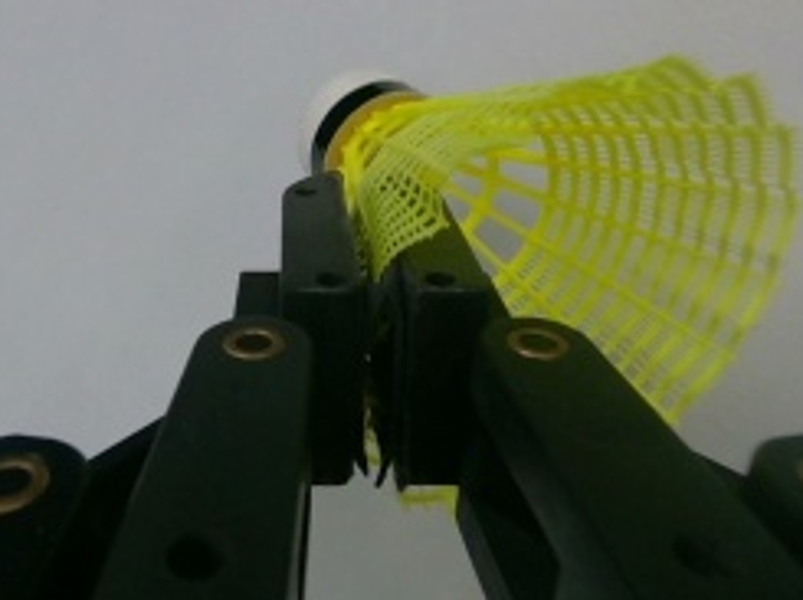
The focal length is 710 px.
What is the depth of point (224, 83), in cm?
21.4
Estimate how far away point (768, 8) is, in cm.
15.6
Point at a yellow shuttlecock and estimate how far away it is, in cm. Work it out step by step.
Position in the image: (611, 178)
Opposite edges: (376, 83), (775, 281)
Span in pixels = √((775 − 376)² + (281 − 83)²) = 445 px
True span ≈ 7.8 cm
Depth = focal length × true span / span in pixels = 710 × 7.8 / 445 = 12.4 cm
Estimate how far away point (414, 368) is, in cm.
8.4
